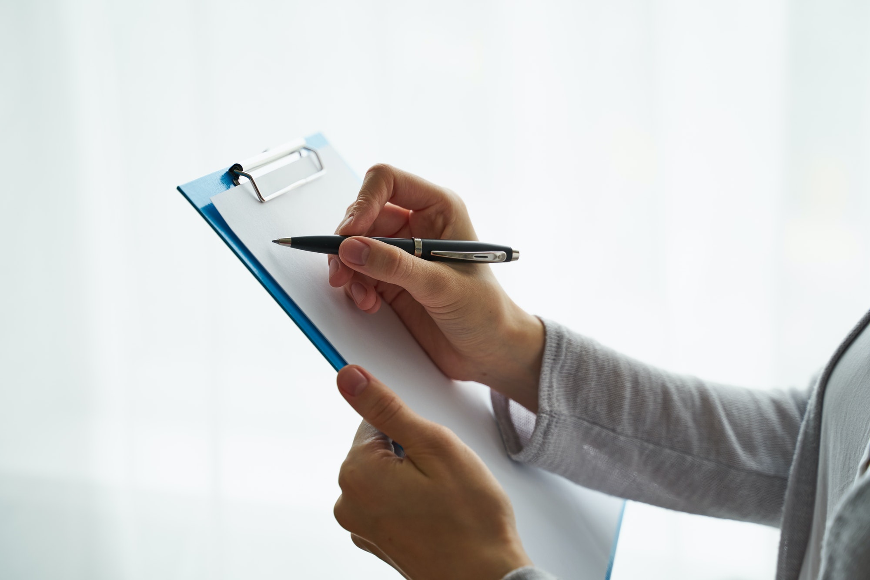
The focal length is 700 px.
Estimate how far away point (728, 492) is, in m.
0.454
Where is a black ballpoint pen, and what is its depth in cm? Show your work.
Location: (413, 248)
Endpoints: (274, 239), (517, 253)
Size in the image = √((517 - 274)² + (253 - 239)²) = 243 px
Real size ≈ 14.4 cm
Distance = focal length × real size / size in the image = 700 × 14.4 / 243 = 41.5 cm
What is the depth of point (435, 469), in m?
0.322
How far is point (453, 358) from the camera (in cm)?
47.5
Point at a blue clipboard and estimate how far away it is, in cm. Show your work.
Location: (271, 286)
Endpoints: (181, 186), (609, 575)
Size in the image = √((609 - 181)² + (575 - 186)²) = 578 px
Real size ≈ 28.6 cm
Distance = focal length × real size / size in the image = 700 × 28.6 / 578 = 34.6 cm
